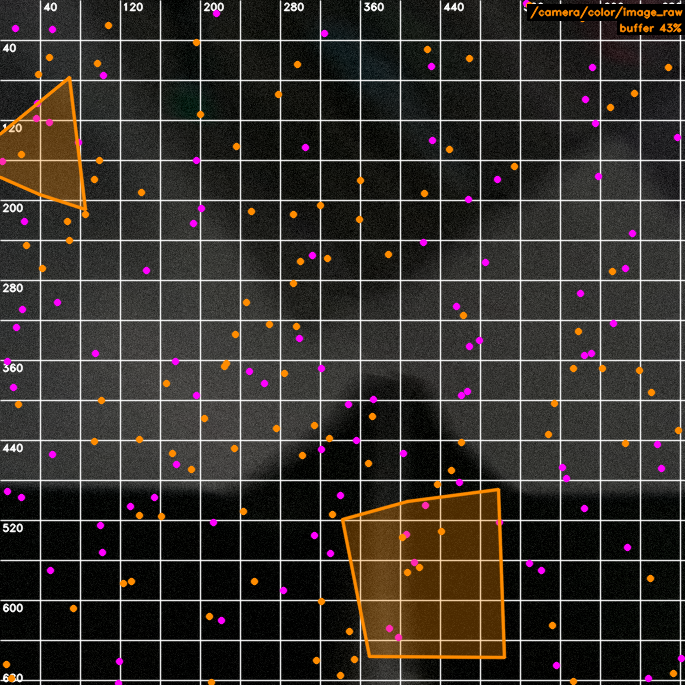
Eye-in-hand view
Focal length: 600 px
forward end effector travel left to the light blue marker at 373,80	19.3 cm
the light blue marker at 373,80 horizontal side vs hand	left
